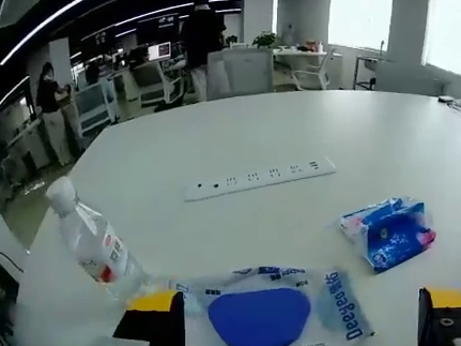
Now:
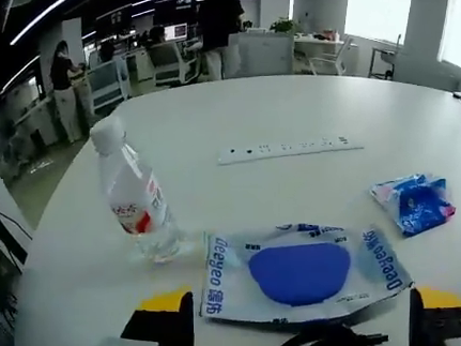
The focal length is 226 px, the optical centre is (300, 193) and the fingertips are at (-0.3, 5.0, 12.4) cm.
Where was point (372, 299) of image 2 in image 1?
out of view
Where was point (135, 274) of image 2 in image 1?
[109, 316]
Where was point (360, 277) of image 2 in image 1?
[319, 325]
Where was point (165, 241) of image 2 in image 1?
[131, 286]
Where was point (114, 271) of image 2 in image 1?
[92, 312]
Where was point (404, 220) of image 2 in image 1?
[375, 254]
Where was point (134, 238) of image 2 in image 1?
[102, 285]
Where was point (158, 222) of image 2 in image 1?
[120, 272]
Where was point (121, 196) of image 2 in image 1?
[82, 251]
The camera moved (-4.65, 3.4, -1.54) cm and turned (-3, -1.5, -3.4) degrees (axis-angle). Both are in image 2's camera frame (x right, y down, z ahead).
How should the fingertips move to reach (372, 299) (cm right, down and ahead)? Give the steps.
Same point in image 1: out of view, so can't triangulate
Depth ≈ 19.2 cm
Right of the camera ≈ 6.9 cm
Down from the camera ≈ 10.1 cm
Offset = (right, down, depth) - fingertips = (6.9, 10.1, 19.2) - (-0.3, 5.0, 12.4) = (7.2, 5.1, 6.8) cm
Would the fingertips close on that exact spot? no
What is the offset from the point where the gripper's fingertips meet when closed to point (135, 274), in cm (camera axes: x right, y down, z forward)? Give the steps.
Same point in image 1: (109, 316)
Lens distortion: too large to triangulate
Depth ≈ 21.2 cm
Right of the camera ≈ -20.6 cm
Down from the camera ≈ 10.1 cm
Offset = (right, down, depth) - fingertips = (-20.6, 10.1, 21.2) - (-0.3, 5.0, 12.4) = (-20.3, 5.1, 8.8) cm
Would the fingertips close on that exact spot? no
